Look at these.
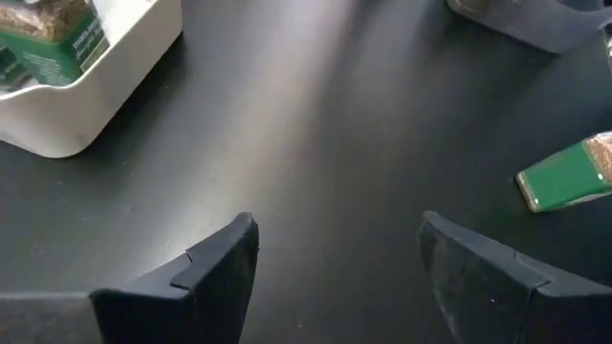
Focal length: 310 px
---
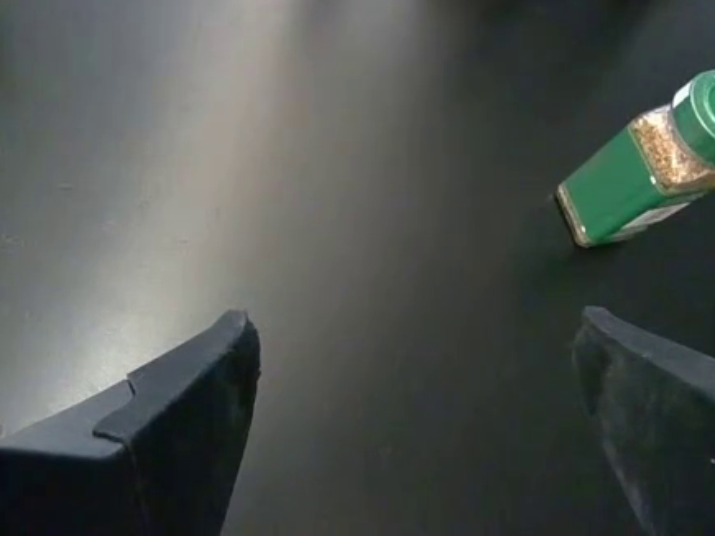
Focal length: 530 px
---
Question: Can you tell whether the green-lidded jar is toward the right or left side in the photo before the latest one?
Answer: right

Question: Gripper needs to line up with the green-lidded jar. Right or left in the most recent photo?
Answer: right

